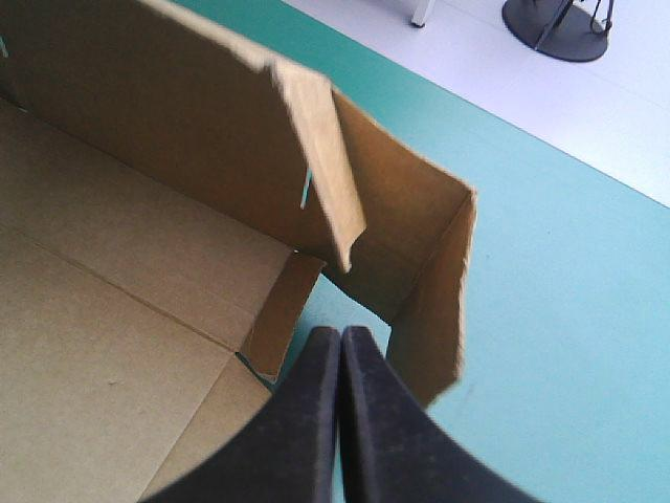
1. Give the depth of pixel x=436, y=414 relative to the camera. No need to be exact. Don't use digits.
Forty-four centimetres
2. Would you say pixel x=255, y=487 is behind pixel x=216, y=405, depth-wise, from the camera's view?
No
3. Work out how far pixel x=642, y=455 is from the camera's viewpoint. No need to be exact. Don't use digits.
Forty-five centimetres
